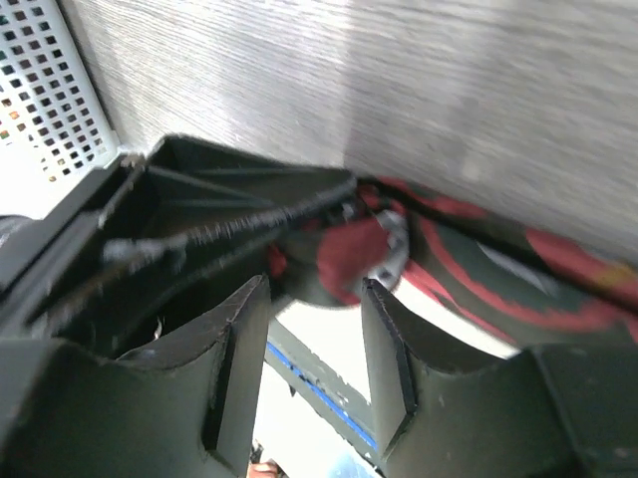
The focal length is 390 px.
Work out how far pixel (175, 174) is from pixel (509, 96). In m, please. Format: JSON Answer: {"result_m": 0.117}
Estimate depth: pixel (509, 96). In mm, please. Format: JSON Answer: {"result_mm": 110}
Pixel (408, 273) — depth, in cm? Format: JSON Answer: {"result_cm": 17.4}
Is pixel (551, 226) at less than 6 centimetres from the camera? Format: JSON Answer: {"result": false}
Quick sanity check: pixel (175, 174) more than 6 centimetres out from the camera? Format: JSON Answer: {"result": true}
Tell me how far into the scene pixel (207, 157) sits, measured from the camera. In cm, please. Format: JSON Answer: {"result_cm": 16.5}
